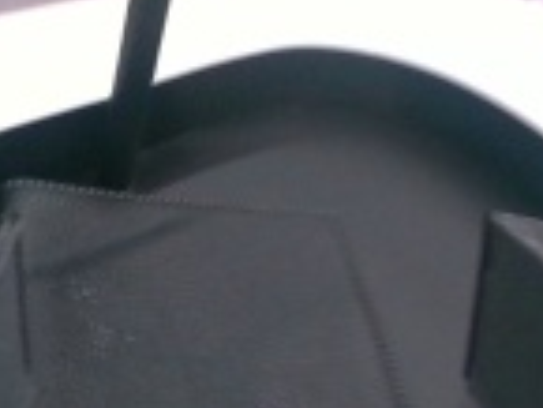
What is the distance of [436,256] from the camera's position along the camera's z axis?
296 millimetres

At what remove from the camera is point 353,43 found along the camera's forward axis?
437 mm

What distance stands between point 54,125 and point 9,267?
153mm

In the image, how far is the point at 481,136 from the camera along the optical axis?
334mm

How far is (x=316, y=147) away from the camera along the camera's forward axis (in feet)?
1.08

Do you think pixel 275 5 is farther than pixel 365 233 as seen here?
Yes

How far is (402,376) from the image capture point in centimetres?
24.2

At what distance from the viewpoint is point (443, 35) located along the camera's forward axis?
475 millimetres

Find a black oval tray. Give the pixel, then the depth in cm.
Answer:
[511,174], 32.7 cm

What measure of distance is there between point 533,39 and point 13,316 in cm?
45.8

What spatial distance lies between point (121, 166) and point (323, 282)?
76 mm

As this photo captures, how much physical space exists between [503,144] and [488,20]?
20.6cm

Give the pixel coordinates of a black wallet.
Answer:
[211, 357]

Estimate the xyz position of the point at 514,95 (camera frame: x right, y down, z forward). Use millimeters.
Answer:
(121, -54, 432)

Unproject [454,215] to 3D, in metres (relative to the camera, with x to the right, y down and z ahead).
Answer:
(0.069, 0.005, 0.321)

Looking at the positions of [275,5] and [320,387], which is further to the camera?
[275,5]

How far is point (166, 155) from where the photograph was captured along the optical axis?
29.2 centimetres

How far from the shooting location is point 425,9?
504mm

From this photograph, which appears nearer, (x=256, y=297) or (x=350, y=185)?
(x=256, y=297)
